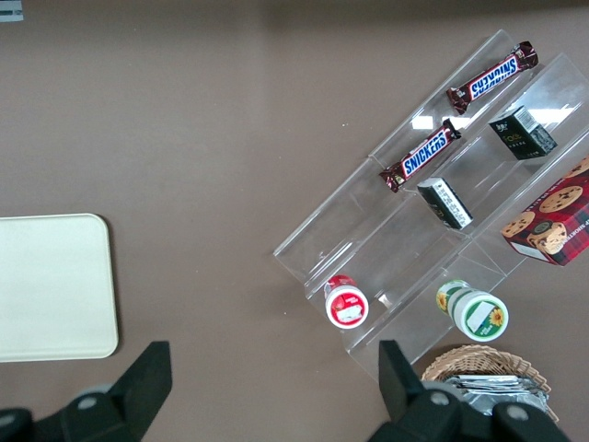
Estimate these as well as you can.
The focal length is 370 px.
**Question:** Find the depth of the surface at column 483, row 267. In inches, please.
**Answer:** 20.8 in.

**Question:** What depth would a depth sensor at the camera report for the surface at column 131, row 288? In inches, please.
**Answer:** 24.5 in.

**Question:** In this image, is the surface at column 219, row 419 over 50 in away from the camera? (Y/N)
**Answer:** N.

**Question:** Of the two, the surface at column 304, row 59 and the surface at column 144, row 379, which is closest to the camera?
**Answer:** The surface at column 144, row 379.

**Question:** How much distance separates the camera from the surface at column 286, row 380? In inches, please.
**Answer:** 25.0 in.

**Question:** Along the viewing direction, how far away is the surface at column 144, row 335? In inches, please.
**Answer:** 25.2 in.

